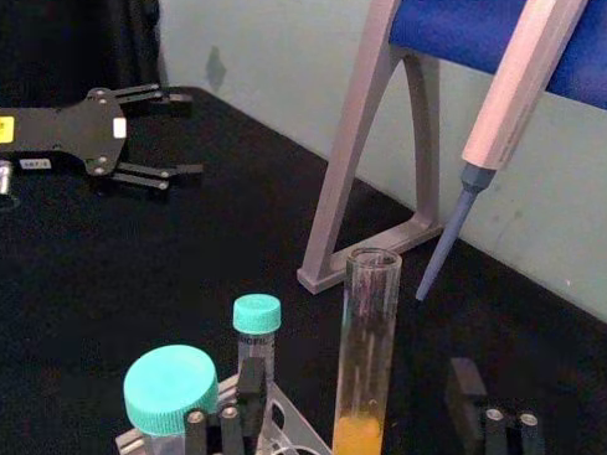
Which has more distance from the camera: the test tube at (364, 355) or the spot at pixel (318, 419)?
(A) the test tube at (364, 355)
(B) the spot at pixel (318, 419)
B
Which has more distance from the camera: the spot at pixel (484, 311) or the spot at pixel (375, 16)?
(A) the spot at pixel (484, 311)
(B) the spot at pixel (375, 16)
A
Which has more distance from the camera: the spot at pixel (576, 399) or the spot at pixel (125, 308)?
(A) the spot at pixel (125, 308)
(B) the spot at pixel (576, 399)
A
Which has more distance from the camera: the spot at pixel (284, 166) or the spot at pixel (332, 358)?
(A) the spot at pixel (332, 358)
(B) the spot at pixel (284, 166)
B
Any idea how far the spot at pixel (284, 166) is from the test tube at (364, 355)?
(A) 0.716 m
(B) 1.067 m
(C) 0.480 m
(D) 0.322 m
C
